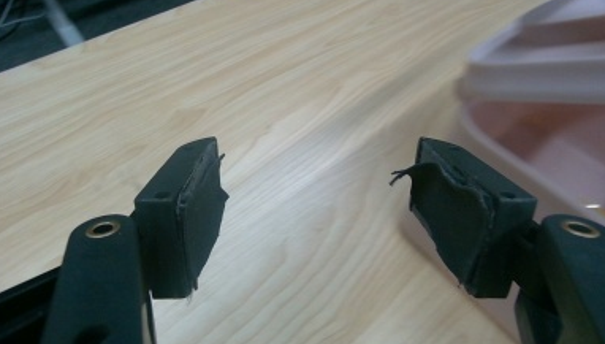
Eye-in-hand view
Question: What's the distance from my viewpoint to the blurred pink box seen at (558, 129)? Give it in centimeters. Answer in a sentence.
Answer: From where the picture was taken, the blurred pink box seen at (558, 129) is about 34.0 centimeters away.

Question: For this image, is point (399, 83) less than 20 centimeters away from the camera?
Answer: No

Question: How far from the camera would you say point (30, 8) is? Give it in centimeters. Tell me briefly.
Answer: The camera sees point (30, 8) at a depth of 145.3 centimeters.

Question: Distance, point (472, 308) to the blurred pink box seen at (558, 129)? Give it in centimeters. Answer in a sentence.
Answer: The direct distance between point (472, 308) and the blurred pink box seen at (558, 129) works out to 21.0 centimeters.

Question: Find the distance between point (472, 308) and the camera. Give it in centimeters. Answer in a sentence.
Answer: Relative to the camera, point (472, 308) sits at a depth of 24.8 centimeters.

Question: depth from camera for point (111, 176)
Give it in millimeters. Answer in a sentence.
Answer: Seen from the camera, point (111, 176) lies at a depth of 289 millimeters.

